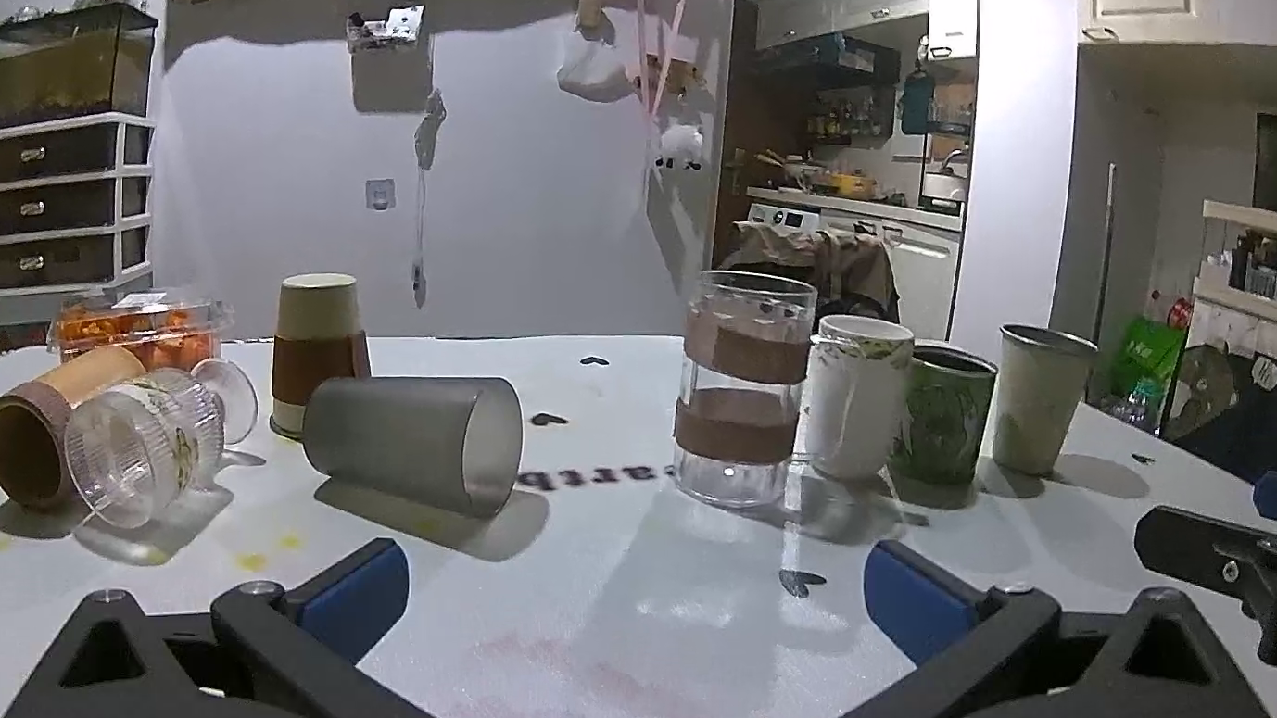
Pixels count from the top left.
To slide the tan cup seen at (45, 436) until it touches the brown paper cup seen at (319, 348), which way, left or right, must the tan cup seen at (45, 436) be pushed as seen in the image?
right
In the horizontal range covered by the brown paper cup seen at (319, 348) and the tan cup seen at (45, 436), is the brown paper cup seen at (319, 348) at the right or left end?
right
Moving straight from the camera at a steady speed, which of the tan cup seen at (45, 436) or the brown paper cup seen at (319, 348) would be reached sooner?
the tan cup
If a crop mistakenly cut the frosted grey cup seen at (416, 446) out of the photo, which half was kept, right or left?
right
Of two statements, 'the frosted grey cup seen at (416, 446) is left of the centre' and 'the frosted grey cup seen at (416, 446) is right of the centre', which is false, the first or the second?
the second
